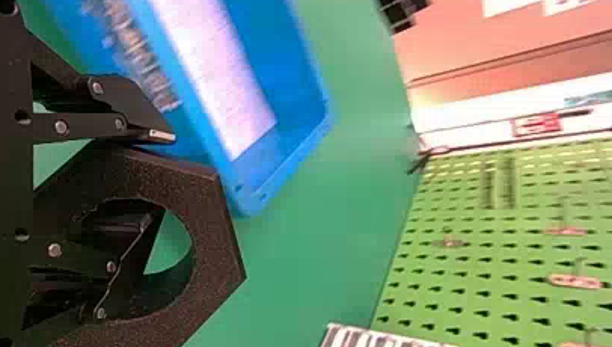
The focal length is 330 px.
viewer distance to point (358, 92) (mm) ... 762
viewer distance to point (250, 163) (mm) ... 391
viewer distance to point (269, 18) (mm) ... 418
